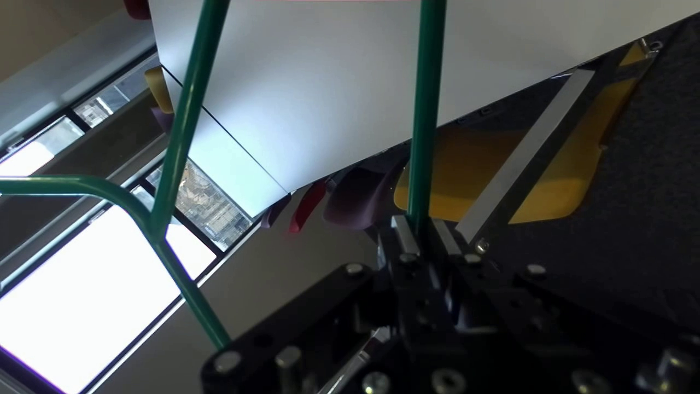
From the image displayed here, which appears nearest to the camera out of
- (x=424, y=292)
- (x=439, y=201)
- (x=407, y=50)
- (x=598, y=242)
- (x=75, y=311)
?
(x=424, y=292)

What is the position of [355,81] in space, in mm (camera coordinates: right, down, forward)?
(5, -228, 779)

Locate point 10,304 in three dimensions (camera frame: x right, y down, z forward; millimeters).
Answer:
(-2693, 830, 3164)

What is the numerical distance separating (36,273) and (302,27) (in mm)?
3613

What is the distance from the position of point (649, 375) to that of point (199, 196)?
13.302 ft

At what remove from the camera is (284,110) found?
1124 mm

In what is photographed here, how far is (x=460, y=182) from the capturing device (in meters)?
0.819

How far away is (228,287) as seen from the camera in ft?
12.257

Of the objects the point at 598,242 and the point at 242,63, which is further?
the point at 598,242

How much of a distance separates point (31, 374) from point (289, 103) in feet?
11.554

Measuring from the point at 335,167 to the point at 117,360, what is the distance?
126.53 inches

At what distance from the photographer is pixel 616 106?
2.183 ft

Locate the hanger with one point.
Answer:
(429, 109)

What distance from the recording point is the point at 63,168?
125.44 inches

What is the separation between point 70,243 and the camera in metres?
3.357

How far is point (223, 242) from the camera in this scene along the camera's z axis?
387.7 centimetres

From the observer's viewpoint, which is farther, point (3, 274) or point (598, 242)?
point (3, 274)

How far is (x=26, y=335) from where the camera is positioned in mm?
3180
